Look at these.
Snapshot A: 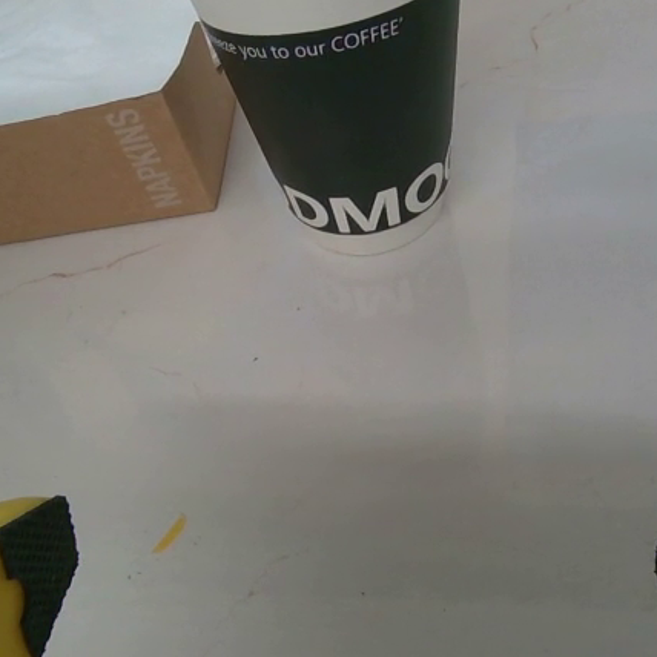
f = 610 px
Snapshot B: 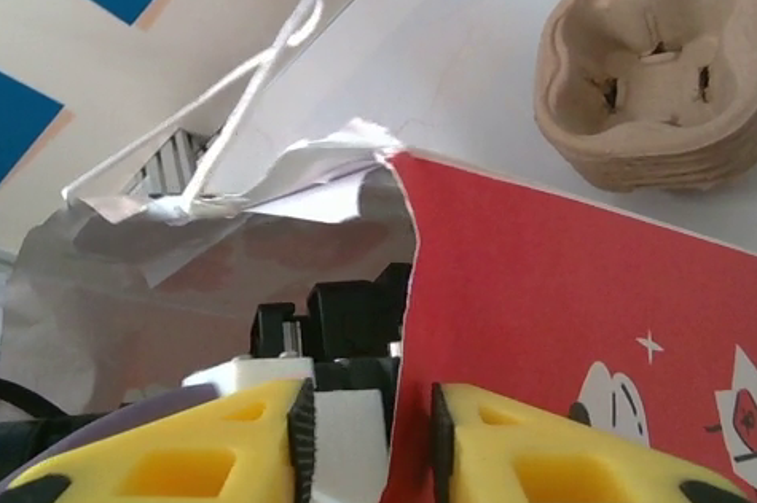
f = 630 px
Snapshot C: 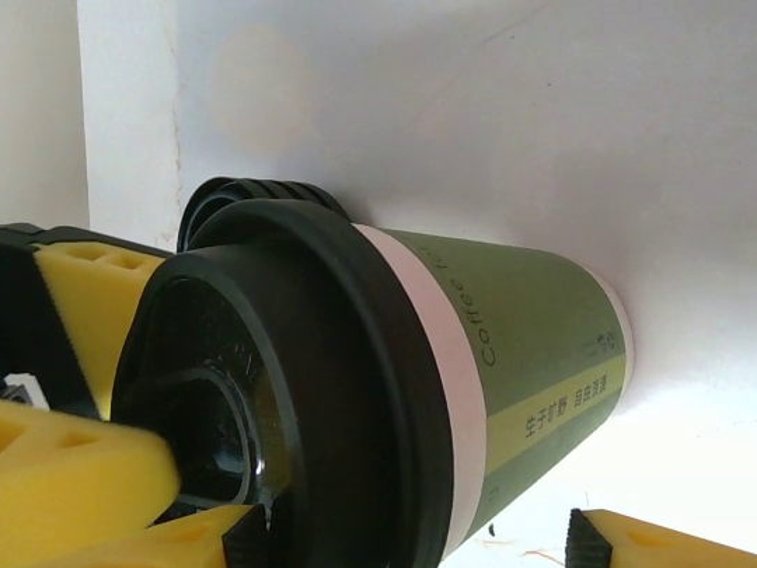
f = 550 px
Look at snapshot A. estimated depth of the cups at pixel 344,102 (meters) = 0.174
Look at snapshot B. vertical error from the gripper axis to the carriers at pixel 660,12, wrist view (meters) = 0.009 up
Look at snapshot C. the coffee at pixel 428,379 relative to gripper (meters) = 0.001 to the right, 0.027 up, 0.006 forward
